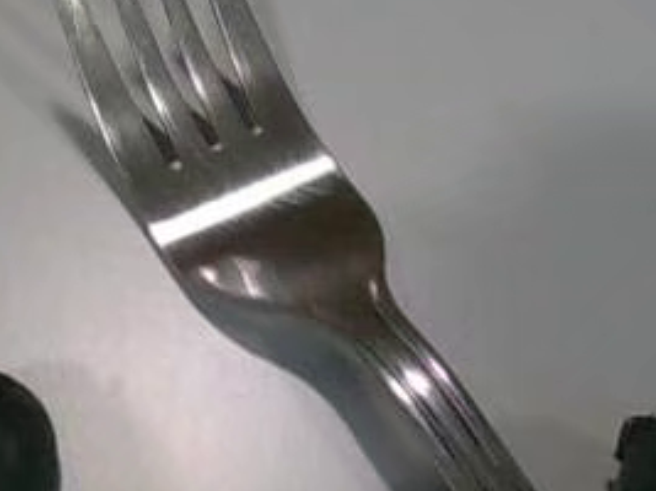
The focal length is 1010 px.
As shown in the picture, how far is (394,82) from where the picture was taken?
13.0 cm

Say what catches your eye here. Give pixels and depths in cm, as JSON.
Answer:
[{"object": "fork", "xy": [264, 224], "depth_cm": 11.2}]

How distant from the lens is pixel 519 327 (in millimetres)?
114

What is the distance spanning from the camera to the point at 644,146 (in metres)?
0.130

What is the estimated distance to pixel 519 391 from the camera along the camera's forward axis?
4.30 inches

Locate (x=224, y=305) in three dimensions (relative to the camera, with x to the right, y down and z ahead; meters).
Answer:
(-0.012, 0.007, 0.112)

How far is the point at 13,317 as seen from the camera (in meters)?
0.114

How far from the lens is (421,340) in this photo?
0.109m

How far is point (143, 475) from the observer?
107 mm

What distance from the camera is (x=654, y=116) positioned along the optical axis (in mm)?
132

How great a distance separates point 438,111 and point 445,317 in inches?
1.16

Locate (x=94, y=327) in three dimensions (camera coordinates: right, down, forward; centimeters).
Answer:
(-2.7, 1.0, 11.4)
